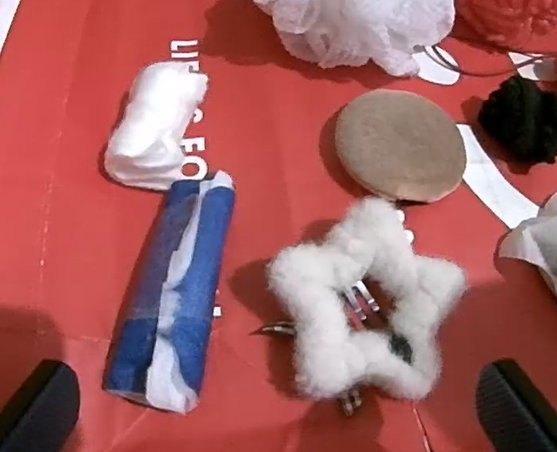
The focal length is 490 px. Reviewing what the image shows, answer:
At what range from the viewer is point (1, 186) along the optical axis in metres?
0.149

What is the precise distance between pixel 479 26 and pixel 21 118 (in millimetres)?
224

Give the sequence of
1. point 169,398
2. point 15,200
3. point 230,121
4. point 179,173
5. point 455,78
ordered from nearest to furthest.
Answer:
point 169,398 < point 15,200 < point 179,173 < point 230,121 < point 455,78

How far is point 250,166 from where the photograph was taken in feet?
0.613

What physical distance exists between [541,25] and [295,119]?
147mm

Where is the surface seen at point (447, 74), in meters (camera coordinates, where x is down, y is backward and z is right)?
(-0.074, -0.222, 0.083)

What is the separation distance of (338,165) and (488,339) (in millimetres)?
86

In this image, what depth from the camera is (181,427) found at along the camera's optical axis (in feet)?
0.450

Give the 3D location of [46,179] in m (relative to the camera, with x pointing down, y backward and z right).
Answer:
(-0.017, -0.162, -0.083)

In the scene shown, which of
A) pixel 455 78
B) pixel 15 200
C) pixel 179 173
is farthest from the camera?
pixel 455 78

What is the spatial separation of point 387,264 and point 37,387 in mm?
106

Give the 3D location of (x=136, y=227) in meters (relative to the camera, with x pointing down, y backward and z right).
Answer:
(0.001, -0.170, -0.051)

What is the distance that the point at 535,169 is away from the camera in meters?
0.198

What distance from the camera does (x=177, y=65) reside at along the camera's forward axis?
181 mm

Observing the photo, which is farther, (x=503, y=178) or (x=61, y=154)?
(x=503, y=178)

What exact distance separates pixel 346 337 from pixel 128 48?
0.165 m

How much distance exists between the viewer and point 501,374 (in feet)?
0.316

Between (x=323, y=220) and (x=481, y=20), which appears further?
(x=481, y=20)

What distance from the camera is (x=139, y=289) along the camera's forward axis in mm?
150

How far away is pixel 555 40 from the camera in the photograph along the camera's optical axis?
0.249 m

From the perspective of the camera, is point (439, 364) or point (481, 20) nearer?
point (439, 364)

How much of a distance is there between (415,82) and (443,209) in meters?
0.069

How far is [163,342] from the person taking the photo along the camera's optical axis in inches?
5.20
